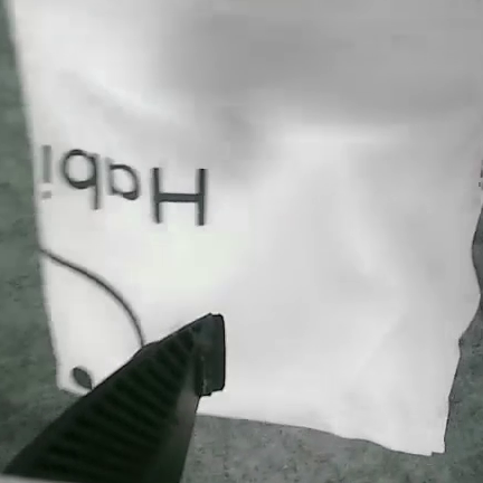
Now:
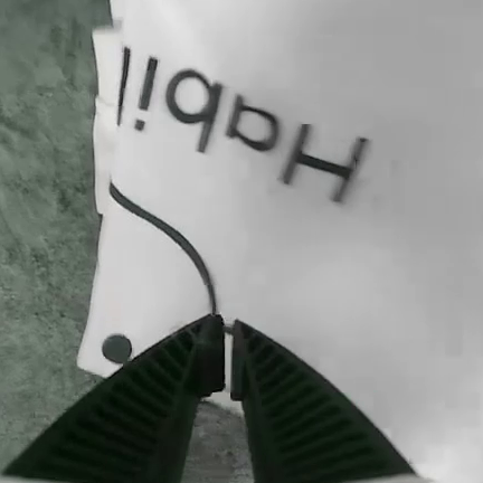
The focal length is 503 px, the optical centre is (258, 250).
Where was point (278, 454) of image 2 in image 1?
on the gripper
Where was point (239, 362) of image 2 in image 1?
on the gripper
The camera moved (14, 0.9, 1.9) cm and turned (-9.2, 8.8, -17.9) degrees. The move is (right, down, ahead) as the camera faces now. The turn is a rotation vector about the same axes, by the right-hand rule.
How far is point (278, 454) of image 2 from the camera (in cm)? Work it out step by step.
Same point in image 1: it moves with the camera, so can't triangulate
Depth: about 8.7 cm
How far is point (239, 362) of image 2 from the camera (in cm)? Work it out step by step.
Same point in image 1: it moves with the camera, so can't triangulate
Depth: about 11.7 cm
